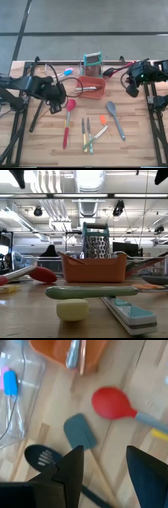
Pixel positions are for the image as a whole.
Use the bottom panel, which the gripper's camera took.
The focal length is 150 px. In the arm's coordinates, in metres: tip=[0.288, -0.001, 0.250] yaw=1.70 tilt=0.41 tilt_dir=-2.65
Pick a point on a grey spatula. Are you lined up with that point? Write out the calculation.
Grey spatula: at (79, 431)
Where the gripper would land: (113, 437)
Gap right in the image ≈ -0.078 m
Gap up in the image ≈ 0.014 m
Image right, in the arm's axes = (cos(yaw), sin(yaw)) = (cos(1.70), sin(1.70)) = (-0.129, 0.992)
Image up, in the arm's axes = (-sin(yaw), cos(yaw)) = (-0.992, -0.129)
Move = gap right × image right + gap up × image up = -0.078 × (-0.129, 0.992) + 0.014 × (-0.992, -0.129) = (-0.004, -0.079) m
Goal = tip + move = (0.288, -0.001) + (-0.004, -0.079) = (0.284, -0.080) m
Length of the move = √((-0.004)² + (-0.079)²) = 0.079 m
Lined up (within 0.02 m)? 0.079 ≥ 0.02, so no
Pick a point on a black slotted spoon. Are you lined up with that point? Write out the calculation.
Black slotted spoon: at (41, 457)
Where the gripper would land: (113, 437)
Gap right in the image ≈ -0.174 m
Gap up in the image ≈ -0.049 m
Image right, in the arm's axes = (cos(yaw), sin(yaw)) = (cos(1.70), sin(1.70)) = (-0.129, 0.992)
Image up, in the arm's axes = (-sin(yaw), cos(yaw)) = (-0.992, -0.129)
Move = gap right × image right + gap up × image up = -0.174 × (-0.129, 0.992) + (-0.049) × (-0.992, -0.129) = (0.071, -0.166) m
Goal = tip + move = (0.288, -0.001) + (0.071, -0.166) = (0.359, -0.167) m
Length of the move = √(0.071² + (-0.166)²) = 0.181 m
Lined up (within 0.02 m)? 0.181 ≥ 0.02, so no
